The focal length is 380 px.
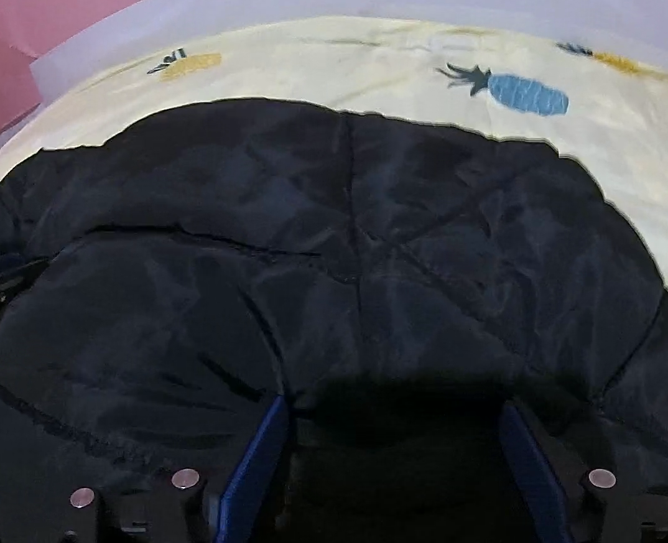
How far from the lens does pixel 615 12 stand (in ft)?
1.346

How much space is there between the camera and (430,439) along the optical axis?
0.105 m

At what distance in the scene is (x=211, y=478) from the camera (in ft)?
0.232

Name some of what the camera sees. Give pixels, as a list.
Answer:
- black quilted jacket [334,237]

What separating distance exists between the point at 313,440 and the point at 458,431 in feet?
0.148

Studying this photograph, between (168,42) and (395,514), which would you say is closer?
(395,514)

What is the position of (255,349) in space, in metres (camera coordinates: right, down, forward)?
(-0.026, 0.025, 0.124)

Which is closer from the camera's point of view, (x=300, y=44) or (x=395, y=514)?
(x=395, y=514)

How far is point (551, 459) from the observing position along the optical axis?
0.070m

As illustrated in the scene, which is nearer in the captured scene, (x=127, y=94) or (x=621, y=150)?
(x=621, y=150)

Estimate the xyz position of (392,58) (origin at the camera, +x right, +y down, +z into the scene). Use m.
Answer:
(0.070, -0.300, 0.477)

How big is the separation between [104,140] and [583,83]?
2.173 feet

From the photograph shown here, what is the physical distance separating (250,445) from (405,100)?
15.41 inches

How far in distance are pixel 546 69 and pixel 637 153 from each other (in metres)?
0.212

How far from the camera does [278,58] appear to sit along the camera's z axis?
51.3 centimetres

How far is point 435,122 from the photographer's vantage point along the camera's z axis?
0.350 m

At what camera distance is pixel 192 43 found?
2.050ft

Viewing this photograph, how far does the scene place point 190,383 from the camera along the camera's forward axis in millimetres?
124
